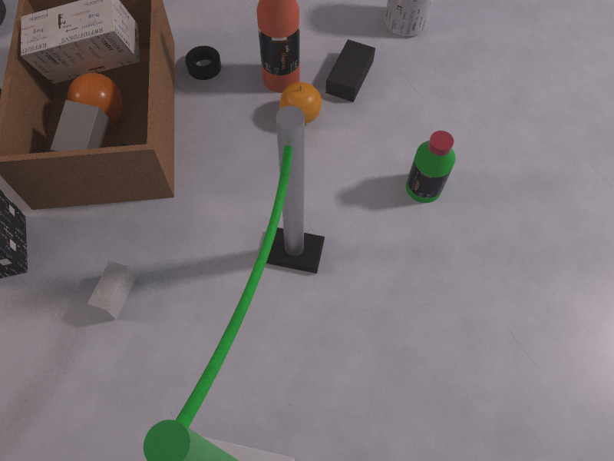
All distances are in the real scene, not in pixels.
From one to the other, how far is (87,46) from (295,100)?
295mm

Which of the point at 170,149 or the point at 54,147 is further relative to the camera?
the point at 170,149

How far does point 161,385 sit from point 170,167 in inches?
11.73

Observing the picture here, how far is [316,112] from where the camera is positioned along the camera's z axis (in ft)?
2.652

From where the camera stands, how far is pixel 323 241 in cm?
73.7

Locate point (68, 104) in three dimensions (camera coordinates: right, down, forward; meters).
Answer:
(-0.321, -0.170, 0.730)

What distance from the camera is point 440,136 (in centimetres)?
69.1

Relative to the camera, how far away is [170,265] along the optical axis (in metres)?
0.734

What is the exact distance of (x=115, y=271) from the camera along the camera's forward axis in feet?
2.250

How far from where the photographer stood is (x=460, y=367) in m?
0.676

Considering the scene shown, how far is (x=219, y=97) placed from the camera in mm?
863

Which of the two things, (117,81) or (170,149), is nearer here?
(170,149)

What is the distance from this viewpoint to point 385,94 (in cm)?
86.8

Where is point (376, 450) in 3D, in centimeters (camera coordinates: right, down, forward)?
(8.1, 25.6, 63.2)

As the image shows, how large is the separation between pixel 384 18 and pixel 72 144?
1.809 feet

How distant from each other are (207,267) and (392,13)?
1.697 ft

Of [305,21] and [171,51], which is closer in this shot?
[171,51]
